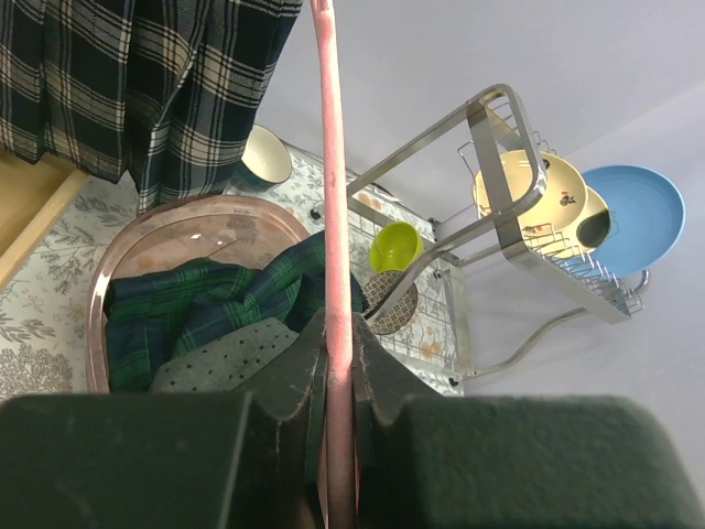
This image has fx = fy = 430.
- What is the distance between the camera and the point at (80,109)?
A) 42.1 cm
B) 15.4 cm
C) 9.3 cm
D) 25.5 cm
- A
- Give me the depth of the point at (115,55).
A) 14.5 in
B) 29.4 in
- A
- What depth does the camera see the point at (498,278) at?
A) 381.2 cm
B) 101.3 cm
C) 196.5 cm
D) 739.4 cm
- B
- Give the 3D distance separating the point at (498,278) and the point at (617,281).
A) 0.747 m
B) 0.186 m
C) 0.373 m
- C
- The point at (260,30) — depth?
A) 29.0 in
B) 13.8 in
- B
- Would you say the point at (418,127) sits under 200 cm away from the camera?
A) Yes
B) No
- A
